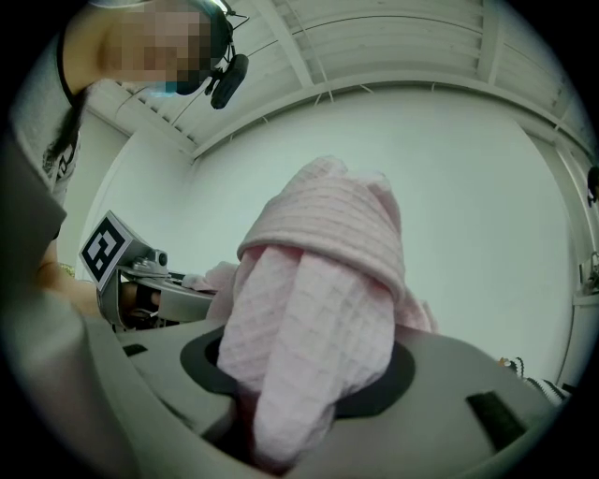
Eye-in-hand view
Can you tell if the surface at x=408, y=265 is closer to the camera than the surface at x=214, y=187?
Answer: yep
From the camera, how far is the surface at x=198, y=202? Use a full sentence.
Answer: Along the camera's viewing axis, the surface at x=198, y=202 is 1.30 metres out.
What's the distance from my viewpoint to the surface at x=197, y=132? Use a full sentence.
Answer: The camera is separated from the surface at x=197, y=132 by 1.42 metres.
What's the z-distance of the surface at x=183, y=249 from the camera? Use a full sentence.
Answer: Along the camera's viewing axis, the surface at x=183, y=249 is 1.17 metres out.
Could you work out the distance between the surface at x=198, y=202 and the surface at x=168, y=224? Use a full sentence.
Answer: The vector from the surface at x=198, y=202 to the surface at x=168, y=224 has a length of 0.66 metres.
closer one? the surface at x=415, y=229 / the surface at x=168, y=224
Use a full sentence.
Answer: Out of the surface at x=415, y=229 and the surface at x=168, y=224, closest to the camera is the surface at x=415, y=229.
